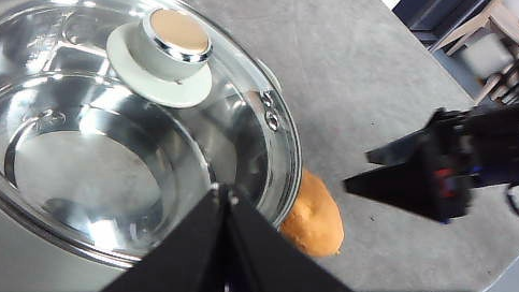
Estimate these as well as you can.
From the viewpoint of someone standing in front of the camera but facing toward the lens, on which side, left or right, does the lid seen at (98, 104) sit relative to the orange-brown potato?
Right.
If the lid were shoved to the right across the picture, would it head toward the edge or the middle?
The middle.
